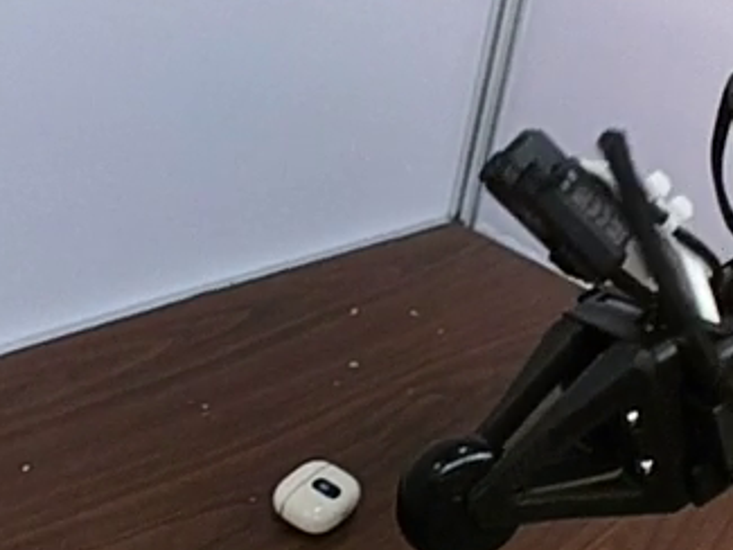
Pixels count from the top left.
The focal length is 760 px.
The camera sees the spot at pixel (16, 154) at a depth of 54.1 centimeters.
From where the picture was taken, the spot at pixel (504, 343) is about 69.4 centimeters away.
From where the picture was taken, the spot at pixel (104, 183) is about 60.9 centimeters away.
